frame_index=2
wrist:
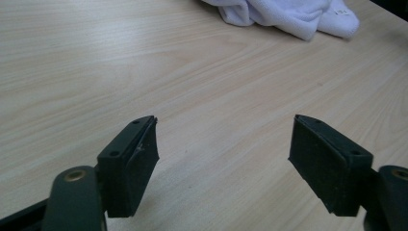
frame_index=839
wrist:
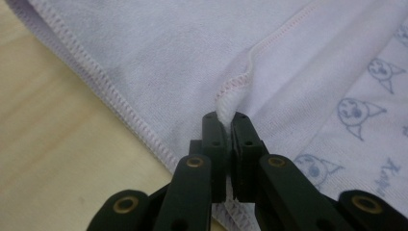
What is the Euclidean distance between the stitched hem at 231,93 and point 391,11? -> 211 millimetres
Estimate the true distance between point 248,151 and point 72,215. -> 92 millimetres
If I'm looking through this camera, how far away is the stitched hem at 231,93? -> 119 millimetres
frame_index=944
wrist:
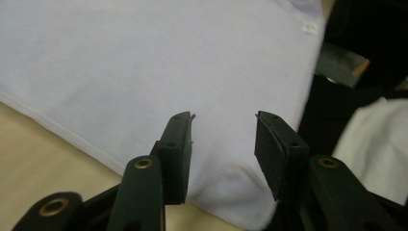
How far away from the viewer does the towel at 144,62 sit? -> 229 millimetres
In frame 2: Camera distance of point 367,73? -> 292 millimetres
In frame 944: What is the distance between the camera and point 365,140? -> 278 millimetres
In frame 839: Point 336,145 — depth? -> 133 millimetres
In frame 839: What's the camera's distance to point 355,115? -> 154 millimetres
